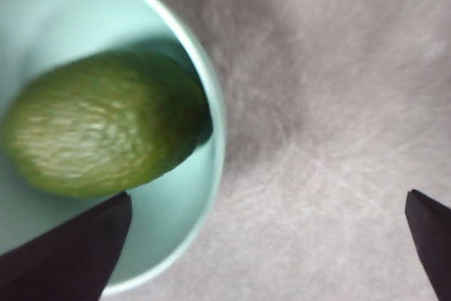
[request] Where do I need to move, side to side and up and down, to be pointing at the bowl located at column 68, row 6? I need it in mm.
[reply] left 79 millimetres, then up 58 millimetres
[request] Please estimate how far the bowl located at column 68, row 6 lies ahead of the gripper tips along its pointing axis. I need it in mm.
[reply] 49 millimetres
